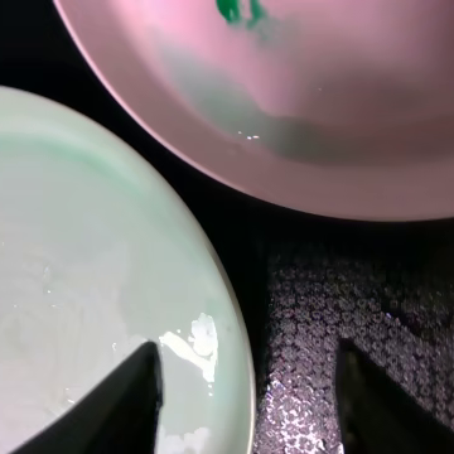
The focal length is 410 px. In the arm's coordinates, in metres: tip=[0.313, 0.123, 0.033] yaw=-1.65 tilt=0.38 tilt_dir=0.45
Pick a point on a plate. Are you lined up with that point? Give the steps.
Plate: pixel (30, 257)
Where the gripper would land: (266, 316)
Error right in the image ≈ -0.088 m
Error up in the image ≈ 0.016 m
Image right, in the arm's axes = (cos(yaw), sin(yaw)) = (cos(-1.65), sin(-1.65)) = (-0.079, -0.997)
Image up, in the arm's axes = (-sin(yaw), cos(yaw)) = (0.997, -0.079)
Move = error right × image right + error up × image up = -0.088 × (-0.079, -0.997) + 0.016 × (0.997, -0.079) = (0.023, 0.086) m
New position = tip + move = (0.313, 0.123) + (0.023, 0.086) = (0.336, 0.209) m
Distance to move = √(0.023² + 0.086²) = 0.089 m
Lined up (within 0.02 m)? 0.089 ≥ 0.02, so no
